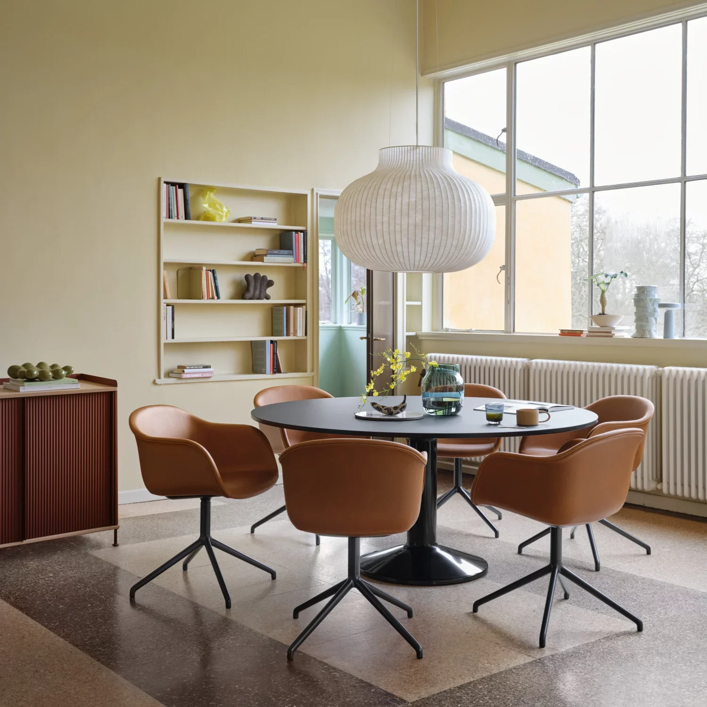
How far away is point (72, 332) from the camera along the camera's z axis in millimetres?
5410

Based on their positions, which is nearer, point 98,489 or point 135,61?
point 98,489

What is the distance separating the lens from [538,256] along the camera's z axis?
21.3ft

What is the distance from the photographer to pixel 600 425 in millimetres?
3771

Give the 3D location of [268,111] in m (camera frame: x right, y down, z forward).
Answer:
(-0.65, -1.86, 6.26)

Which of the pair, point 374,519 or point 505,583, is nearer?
point 374,519

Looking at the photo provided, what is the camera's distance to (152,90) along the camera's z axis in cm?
570

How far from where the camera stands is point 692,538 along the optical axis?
4.82 metres

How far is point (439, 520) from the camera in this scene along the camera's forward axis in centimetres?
519

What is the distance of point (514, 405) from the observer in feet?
14.4

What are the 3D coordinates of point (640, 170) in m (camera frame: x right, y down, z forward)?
(2.05, -1.31, 5.84)

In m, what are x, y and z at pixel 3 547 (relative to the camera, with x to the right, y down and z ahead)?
(-1.88, 1.04, 4.38)

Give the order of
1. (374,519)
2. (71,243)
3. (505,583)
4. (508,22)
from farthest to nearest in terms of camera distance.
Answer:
1. (508,22)
2. (71,243)
3. (505,583)
4. (374,519)

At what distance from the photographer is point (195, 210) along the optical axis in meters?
6.05

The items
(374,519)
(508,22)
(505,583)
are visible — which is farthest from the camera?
(508,22)

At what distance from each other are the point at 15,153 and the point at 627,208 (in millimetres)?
4196

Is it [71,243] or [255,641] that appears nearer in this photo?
[255,641]

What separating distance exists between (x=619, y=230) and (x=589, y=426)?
2.66 metres

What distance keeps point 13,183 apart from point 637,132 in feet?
14.0

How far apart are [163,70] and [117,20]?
430 mm

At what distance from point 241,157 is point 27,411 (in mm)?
2658

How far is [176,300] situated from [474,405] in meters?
2.43

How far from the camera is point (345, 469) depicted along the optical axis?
310cm
